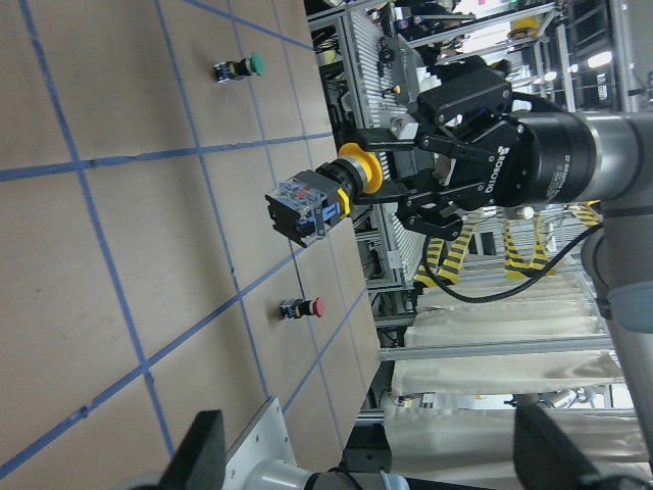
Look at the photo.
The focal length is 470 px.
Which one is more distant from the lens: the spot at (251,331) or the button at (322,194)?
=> the spot at (251,331)
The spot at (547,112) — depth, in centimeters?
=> 39.2 cm
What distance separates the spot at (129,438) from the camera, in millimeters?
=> 525 mm
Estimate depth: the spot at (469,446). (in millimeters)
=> 1924 mm
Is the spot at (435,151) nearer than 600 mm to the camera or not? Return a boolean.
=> true
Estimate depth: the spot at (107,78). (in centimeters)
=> 56.3 cm
